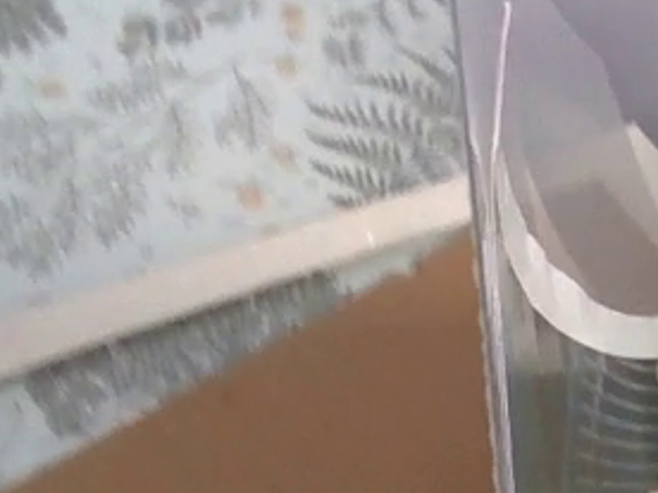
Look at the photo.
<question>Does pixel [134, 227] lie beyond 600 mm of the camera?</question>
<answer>No</answer>
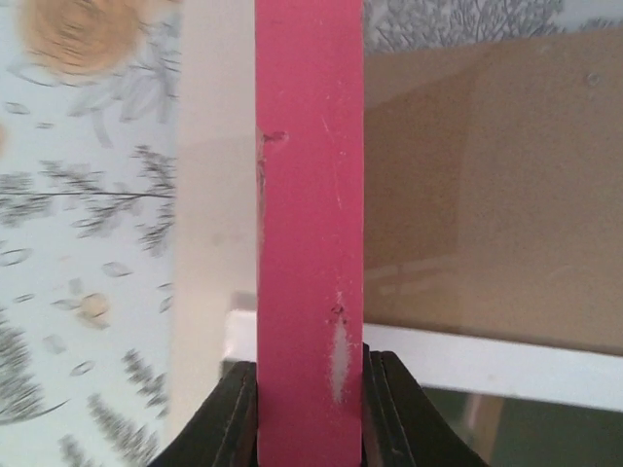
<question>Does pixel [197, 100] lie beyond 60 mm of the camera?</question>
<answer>Yes</answer>
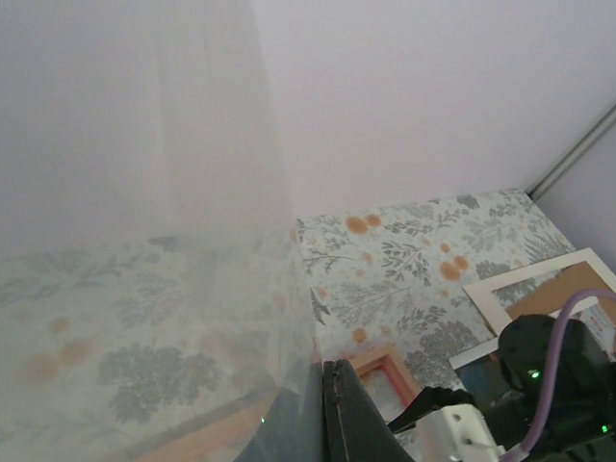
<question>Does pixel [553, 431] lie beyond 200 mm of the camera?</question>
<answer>Yes</answer>
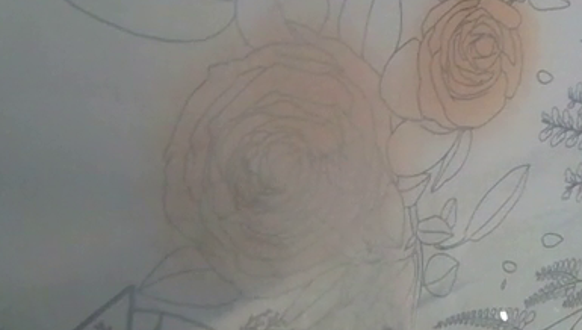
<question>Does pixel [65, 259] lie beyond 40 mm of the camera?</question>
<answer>Yes</answer>
